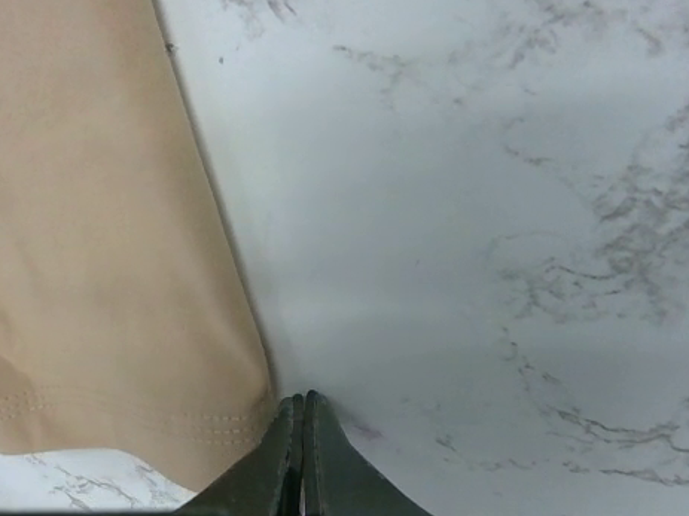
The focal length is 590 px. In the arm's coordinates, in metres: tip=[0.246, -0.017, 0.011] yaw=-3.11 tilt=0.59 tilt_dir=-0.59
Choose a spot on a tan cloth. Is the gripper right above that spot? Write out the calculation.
Tan cloth: at (33, 284)
Spot straight below the gripper: (308, 401)
Gap right in the picture ≈ -0.092 m
Gap up in the picture ≈ 0.015 m
Picture right, in the arm's axes = (cos(yaw), sin(yaw)) = (cos(-3.11), sin(-3.11)) = (-1.000, -0.032)
Picture up, in the arm's axes = (-sin(yaw), cos(yaw)) = (0.032, -1.000)
Move = gap right · picture right + gap up · picture up = -0.092 · (-1.000, -0.032) + 0.015 · (0.032, -1.000) = (0.092, -0.012) m
New position = tip + move = (0.246, -0.017) + (0.092, -0.012) = (0.338, -0.029) m
Distance to move = √(0.092² + (-0.012)²) = 0.093 m
Lined up (within 0.02 m)? 0.093 ≥ 0.02, so no
